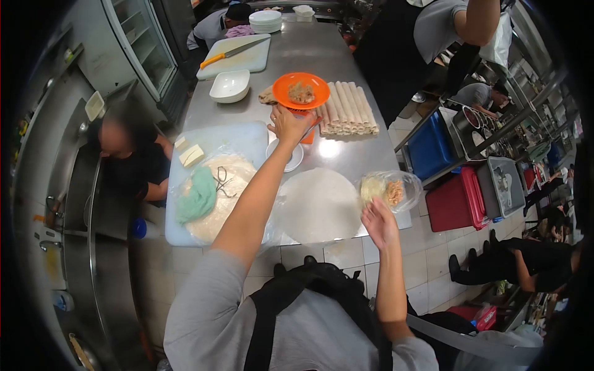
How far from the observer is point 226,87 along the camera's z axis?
2.078 ft

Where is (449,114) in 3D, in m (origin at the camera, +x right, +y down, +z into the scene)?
(0.953, -0.456, 0.869)

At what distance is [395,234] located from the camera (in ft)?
1.182

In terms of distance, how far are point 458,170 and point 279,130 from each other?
1273mm

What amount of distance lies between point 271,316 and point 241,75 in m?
0.755

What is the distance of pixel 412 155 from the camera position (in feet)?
4.539

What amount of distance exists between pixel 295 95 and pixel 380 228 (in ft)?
1.272

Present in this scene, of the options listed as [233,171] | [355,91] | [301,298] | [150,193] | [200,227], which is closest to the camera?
[301,298]

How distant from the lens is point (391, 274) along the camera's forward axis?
0.349m

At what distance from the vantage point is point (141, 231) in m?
1.062

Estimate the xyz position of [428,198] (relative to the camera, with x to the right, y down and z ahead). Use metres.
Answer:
(1.201, 0.116, 1.478)

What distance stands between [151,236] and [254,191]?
1.392 meters

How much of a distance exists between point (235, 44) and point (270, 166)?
82.5cm

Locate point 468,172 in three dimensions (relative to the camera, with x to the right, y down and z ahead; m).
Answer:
(1.171, -0.092, 0.927)

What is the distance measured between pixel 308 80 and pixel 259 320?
54.9 centimetres

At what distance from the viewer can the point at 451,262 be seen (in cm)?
128.1

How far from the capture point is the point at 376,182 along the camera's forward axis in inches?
20.13

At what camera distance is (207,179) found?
1.645ft

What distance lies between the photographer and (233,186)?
1.660 ft

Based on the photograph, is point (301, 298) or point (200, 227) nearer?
point (301, 298)

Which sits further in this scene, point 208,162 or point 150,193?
point 150,193

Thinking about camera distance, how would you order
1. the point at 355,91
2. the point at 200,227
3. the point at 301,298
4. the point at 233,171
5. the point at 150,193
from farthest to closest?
the point at 150,193
the point at 355,91
the point at 233,171
the point at 200,227
the point at 301,298
